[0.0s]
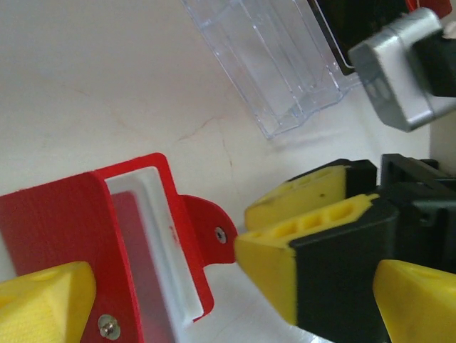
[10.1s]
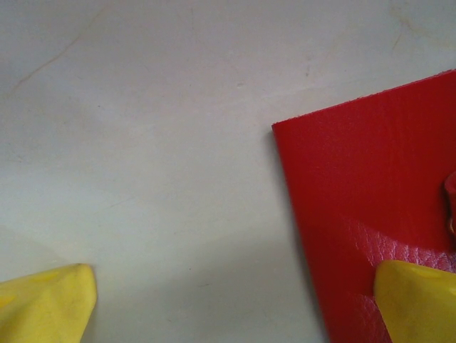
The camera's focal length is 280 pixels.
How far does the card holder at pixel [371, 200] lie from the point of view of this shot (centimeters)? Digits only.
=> 9.4
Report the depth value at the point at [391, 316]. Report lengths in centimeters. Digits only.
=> 8.5
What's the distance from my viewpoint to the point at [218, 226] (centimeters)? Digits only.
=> 9.6
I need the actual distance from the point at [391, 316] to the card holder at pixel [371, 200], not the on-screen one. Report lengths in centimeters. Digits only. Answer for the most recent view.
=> 3.6
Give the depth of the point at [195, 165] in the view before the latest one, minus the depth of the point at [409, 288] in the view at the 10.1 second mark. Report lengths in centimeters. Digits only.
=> 11.5
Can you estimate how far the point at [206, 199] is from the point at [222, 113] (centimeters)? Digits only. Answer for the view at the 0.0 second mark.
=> 6.4
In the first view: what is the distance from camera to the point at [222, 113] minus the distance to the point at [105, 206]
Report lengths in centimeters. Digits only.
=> 12.0
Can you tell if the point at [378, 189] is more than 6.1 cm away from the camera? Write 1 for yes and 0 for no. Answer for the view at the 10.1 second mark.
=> 1
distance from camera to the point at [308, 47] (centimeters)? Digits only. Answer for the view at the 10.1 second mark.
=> 9.5
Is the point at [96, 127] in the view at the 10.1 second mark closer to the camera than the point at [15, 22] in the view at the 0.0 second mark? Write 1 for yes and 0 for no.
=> 1
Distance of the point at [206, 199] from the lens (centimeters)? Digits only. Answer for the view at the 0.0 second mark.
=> 19.3
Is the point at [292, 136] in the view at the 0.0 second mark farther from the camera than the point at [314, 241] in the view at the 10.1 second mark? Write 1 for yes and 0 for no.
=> 1
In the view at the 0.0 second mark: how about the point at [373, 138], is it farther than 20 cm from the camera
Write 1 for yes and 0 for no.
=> 1
